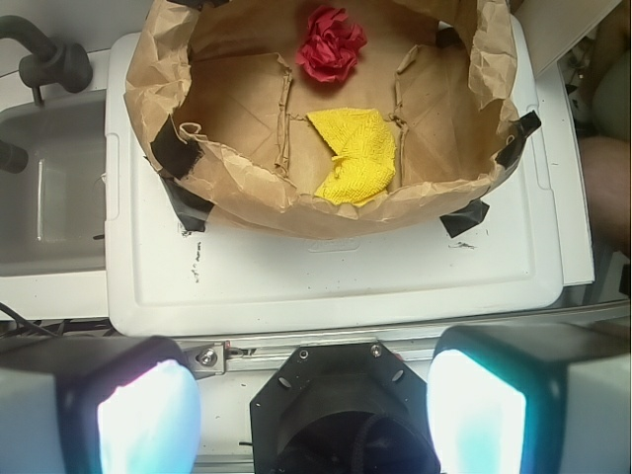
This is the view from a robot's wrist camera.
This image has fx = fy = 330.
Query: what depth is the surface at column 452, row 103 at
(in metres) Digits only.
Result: 0.297
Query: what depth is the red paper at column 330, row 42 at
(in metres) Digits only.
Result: 0.265
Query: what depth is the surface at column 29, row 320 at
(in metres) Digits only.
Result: 0.304
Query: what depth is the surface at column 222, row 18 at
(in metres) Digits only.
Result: 0.264
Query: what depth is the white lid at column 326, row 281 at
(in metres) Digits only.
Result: 0.293
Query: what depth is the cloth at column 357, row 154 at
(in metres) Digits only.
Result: 0.263
